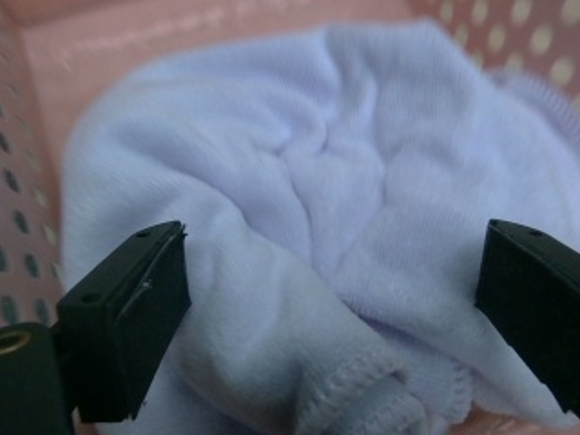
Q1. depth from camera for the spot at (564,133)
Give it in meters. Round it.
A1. 0.14

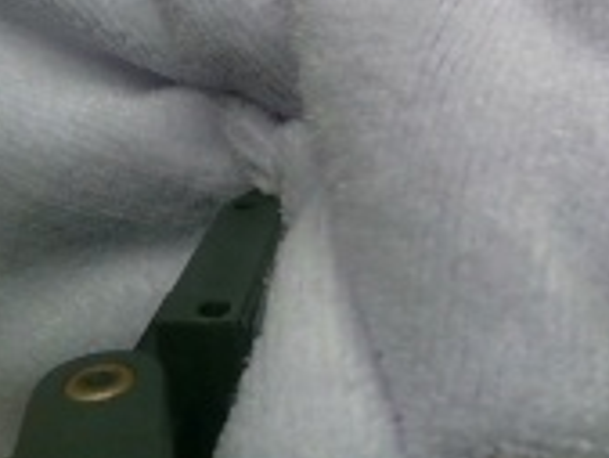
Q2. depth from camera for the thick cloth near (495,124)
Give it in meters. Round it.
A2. 0.07

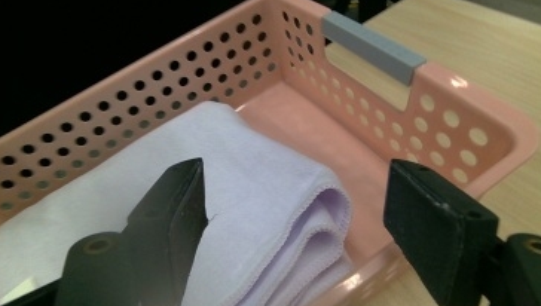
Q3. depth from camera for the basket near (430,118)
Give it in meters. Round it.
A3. 0.17

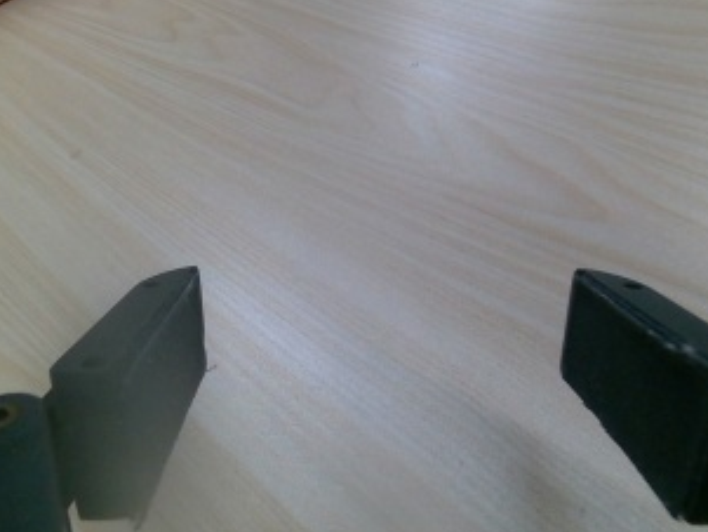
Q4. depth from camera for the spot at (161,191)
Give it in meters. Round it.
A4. 0.21

